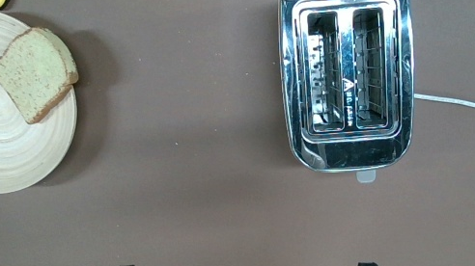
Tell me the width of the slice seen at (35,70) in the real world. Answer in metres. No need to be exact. Around 0.13 metres.
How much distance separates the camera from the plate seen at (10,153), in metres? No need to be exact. Around 0.65 metres.
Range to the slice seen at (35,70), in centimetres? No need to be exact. Around 61 centimetres.
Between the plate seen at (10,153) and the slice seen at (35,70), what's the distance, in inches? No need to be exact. Around 6 inches.
